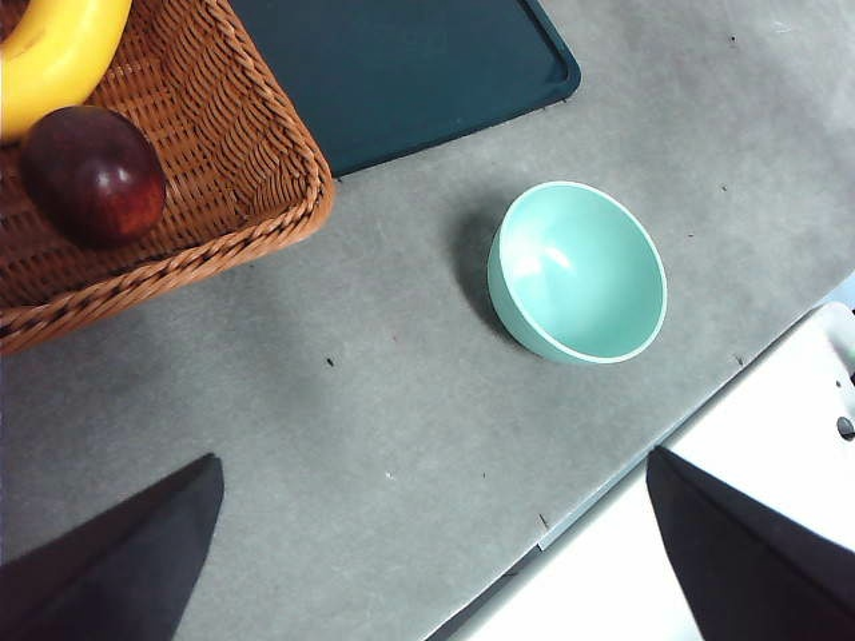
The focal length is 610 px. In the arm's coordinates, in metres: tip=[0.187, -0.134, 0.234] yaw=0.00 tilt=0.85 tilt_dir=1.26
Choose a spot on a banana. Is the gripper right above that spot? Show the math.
Banana: pixel (58, 52)
Where the gripper would land: (301, 551)
Error right in the image ≈ -0.146 m
Error up in the image ≈ 0.215 m
Image right, in the arm's axes = (cos(yaw), sin(yaw)) = (cos(0.00), sin(0.00)) = (1.000, 0.000)
Image up, in the arm's axes = (-sin(yaw), cos(yaw)) = (0.000, 1.000)
Move = error right × image right + error up × image up = -0.146 × (1.000, 0.000) + 0.215 × (0.000, 1.000) = (-0.146, 0.215) m
Goal = tip + move = (0.187, -0.134) + (-0.146, 0.215) = (0.041, 0.081) m
Distance to move = √((-0.146)² + 0.215²) = 0.260 m
Lined up (within 0.02 m)? 0.260 ≥ 0.02, so no
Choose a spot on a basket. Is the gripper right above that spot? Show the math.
Basket: pixel (250, 190)
Where the gripper would land: (301, 551)
Error right in the image ≈ -0.051 m
Error up in the image ≈ 0.188 m
Image right, in the arm's axes = (cos(yaw), sin(yaw)) = (cos(0.00), sin(0.00)) = (1.000, 0.000)
Image up, in the arm's axes = (-sin(yaw), cos(yaw)) = (0.000, 1.000)
Move = error right × image right + error up × image up = -0.051 × (1.000, 0.000) + 0.188 × (0.000, 1.000) = (-0.051, 0.188) m
Goal = tip + move = (0.187, -0.134) + (-0.051, 0.188) = (0.136, 0.054) m
Distance to move = √((-0.051)² + 0.188²) = 0.195 m
Lined up (within 0.02 m)? 0.195 ≥ 0.02, so no
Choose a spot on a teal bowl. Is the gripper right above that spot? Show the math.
Teal bowl: pixel (575, 270)
Where the gripper would land: (301, 551)
Error right in the image ≈ 0.172 m
Error up in the image ≈ 0.190 m
Image right, in the arm's axes = (cos(yaw), sin(yaw)) = (cos(0.00), sin(0.00)) = (1.000, 0.000)
Image up, in the arm's axes = (-sin(yaw), cos(yaw)) = (0.000, 1.000)
Move = error right × image right + error up × image up = 0.172 × (1.000, 0.000) + 0.190 × (0.000, 1.000) = (0.172, 0.190) m
Goal = tip + move = (0.187, -0.134) + (0.172, 0.190) = (0.359, 0.056) m
Distance to move = √(0.172² + 0.190²) = 0.256 m
Lined up (within 0.02 m)? 0.256 ≥ 0.02, so no
